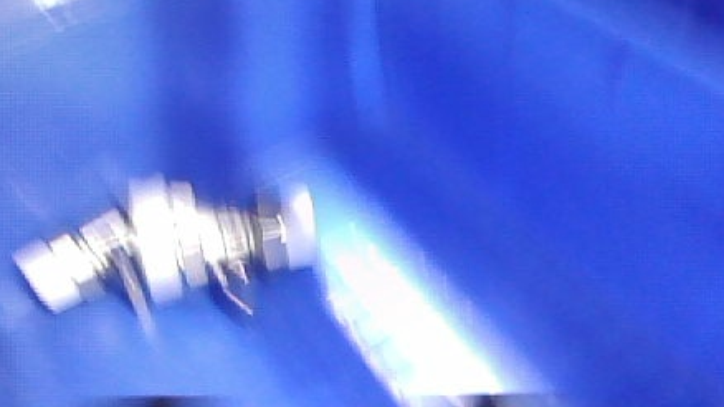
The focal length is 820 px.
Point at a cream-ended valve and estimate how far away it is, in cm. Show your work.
Position in the image: (162, 245)
Opposite edges: (21, 271), (315, 228)
Size in pixels = √((315 − 21)² + (271 − 228)²) = 297 px
Actual size ≈ 17.0 cm
Distance = focal length × actual size / size in pixels = 820 × 17.0 / 297 = 46.9 cm
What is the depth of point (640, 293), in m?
0.395
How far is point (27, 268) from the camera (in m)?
0.468
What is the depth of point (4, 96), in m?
0.430
